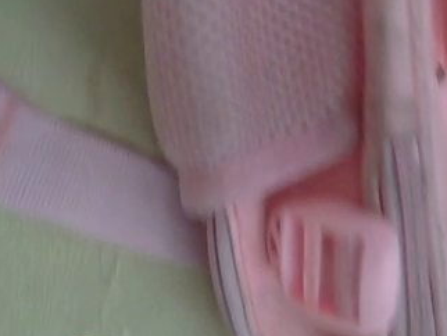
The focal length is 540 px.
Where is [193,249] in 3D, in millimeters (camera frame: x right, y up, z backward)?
(-9, -25, -171)

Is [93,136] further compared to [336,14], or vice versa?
[93,136]

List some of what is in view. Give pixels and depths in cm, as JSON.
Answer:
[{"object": "pink buckle", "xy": [333, 261], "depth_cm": 13.3}, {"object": "loose strap", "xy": [49, 171], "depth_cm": 14.6}]

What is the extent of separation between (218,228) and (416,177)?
5.2cm

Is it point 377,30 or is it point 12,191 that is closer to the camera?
point 377,30

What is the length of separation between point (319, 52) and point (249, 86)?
19 millimetres

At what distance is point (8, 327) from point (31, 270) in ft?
0.049

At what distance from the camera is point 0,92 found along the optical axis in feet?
0.452

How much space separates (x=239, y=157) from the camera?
129 millimetres

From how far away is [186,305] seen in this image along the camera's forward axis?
0.562 ft

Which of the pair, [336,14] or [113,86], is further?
[113,86]

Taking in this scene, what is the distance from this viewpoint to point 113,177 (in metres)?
0.155

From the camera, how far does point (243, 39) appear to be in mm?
122

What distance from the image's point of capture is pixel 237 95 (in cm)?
12.4

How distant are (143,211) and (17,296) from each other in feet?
0.129

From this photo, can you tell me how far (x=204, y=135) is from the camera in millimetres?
127

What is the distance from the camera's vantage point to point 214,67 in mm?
121

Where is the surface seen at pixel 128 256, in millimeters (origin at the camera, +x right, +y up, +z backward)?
(-27, -25, -160)
